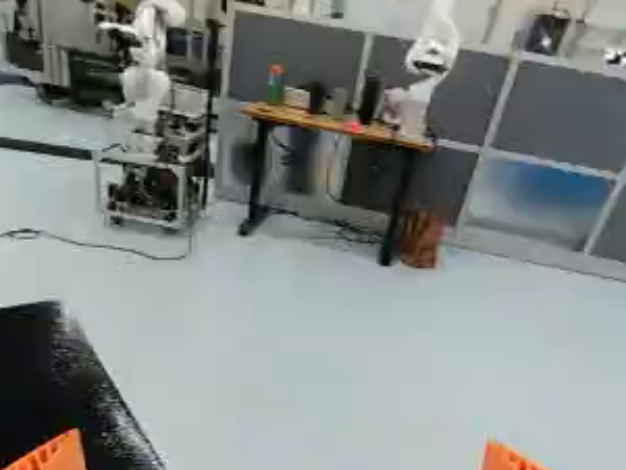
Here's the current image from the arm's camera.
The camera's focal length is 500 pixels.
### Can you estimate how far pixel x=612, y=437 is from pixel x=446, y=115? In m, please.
2.19

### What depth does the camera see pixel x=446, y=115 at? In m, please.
3.41

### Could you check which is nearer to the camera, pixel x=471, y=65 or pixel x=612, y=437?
pixel x=612, y=437

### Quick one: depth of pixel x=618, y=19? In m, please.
7.66

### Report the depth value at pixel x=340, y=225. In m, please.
3.64

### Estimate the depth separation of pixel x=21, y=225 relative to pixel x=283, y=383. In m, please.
0.85

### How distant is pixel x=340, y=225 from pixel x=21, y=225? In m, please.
2.01

